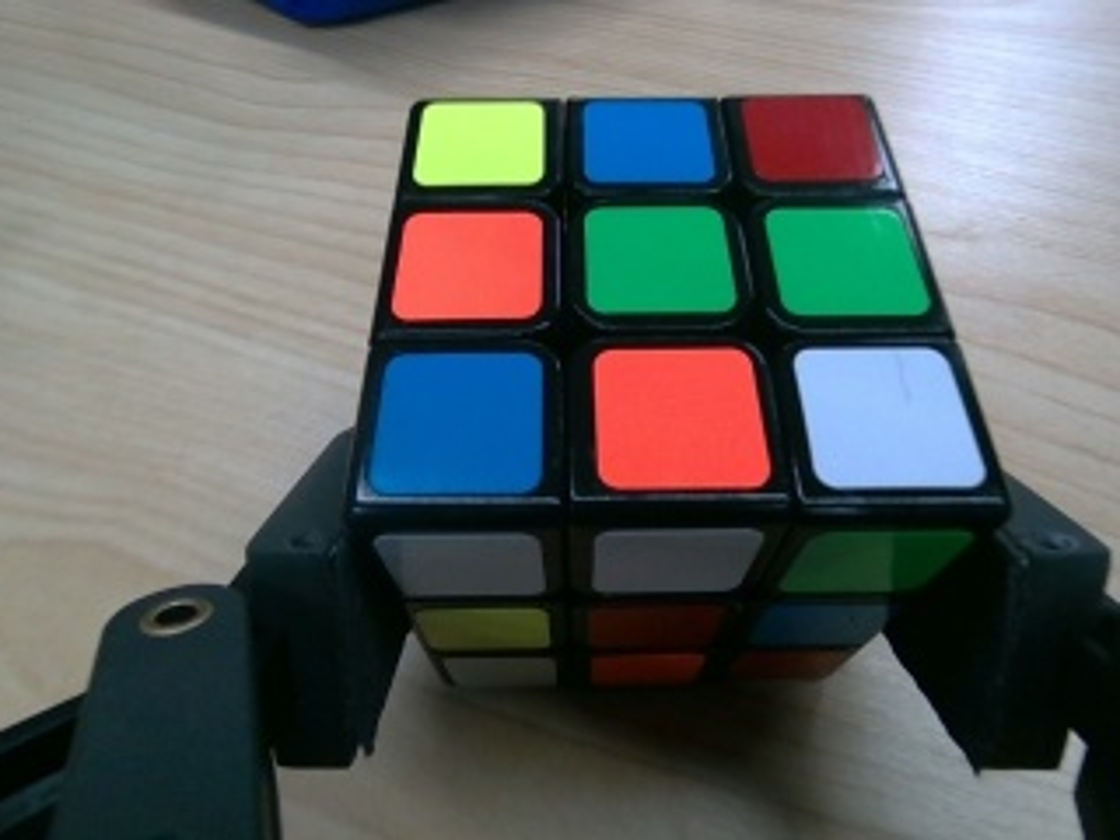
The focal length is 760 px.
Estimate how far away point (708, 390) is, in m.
0.067
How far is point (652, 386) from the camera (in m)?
0.067
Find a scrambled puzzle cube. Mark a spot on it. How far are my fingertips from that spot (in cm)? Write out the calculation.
Where the fingertips would meet: at (635, 478), depth ≈ 11.2 cm
Scrambled puzzle cube: at (673, 470), depth ≈ 6.3 cm
Forward = object depth − fingertip depth = 6.3 − 11.2 = -4.9 cm
Right of the fingertips ≈ -0.1 cm
Down from the fingertips ≈ -0.4 cm
Straight-line distance = √(forward² + right² + down²) = √((-4.9)² + (-0.1)² + (-0.4)²) = 4.9 cm
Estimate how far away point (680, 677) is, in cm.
10.6
